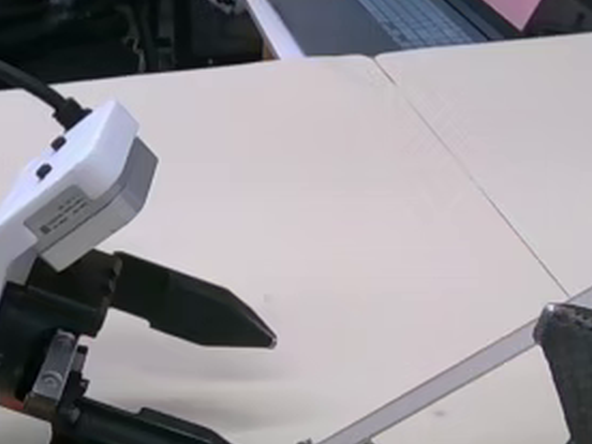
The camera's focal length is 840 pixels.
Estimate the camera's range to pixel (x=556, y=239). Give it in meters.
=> About 0.480 m.
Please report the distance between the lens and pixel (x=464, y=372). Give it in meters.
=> About 0.240 m.
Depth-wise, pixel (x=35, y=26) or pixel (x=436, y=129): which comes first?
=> Pixel (x=436, y=129).
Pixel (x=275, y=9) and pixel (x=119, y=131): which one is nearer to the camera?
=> Pixel (x=119, y=131).
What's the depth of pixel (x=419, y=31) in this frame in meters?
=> About 1.086 m.
